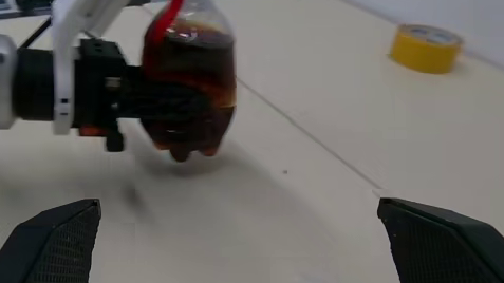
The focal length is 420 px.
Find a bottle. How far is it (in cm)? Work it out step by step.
Pixel: (189, 40)
Endpoints: (143, 58), (233, 59)
Size in pixels = √((233 − 143)² + (59 − 58)²) = 90 px
Real size ≈ 6.8 cm
Distance from the camera = focal length × real size ÷ size in pixels = 420 × 6.8 ÷ 90 = 31.7 cm
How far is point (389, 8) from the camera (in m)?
0.70
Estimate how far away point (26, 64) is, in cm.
27.6
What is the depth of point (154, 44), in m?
0.29
